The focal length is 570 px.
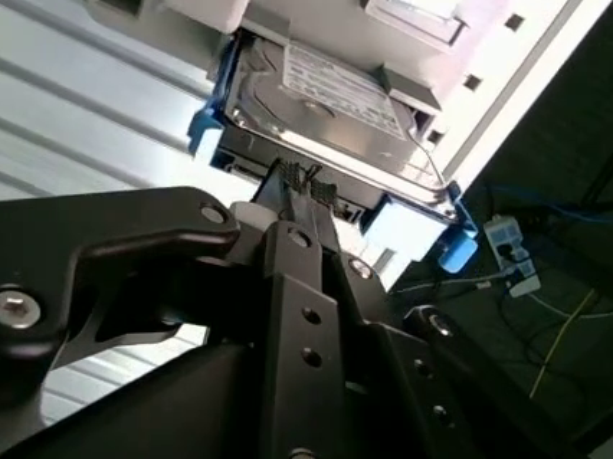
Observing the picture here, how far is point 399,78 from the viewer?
0.34 m

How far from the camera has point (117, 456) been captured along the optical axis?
0.204 ft

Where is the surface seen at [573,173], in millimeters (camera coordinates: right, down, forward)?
(583, -122, 1292)

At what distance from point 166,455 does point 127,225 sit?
42 millimetres

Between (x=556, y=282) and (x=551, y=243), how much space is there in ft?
0.45

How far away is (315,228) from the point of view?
0.14m

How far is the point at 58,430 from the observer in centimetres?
6.2

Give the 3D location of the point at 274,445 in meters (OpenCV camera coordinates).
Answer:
(-0.004, 0.025, 0.065)

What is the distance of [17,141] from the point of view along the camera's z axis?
36.8 cm

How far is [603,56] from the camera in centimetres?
116.1

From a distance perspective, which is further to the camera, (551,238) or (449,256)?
(551,238)

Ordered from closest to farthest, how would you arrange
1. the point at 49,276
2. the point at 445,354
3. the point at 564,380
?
the point at 49,276 → the point at 445,354 → the point at 564,380

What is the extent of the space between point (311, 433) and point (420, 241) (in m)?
0.16

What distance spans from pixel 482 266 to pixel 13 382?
144.2 cm

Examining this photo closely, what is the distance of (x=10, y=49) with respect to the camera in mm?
336

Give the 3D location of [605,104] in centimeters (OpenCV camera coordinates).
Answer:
(60.8, -25.5, 121.0)

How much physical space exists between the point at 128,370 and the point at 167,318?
413 millimetres

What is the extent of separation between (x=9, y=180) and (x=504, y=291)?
1.31 meters

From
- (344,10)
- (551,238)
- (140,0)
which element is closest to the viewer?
(140,0)

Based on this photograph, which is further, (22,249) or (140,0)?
(140,0)

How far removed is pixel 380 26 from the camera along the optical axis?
32.8cm

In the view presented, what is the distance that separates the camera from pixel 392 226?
0.729 ft

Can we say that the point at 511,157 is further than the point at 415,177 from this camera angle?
Yes
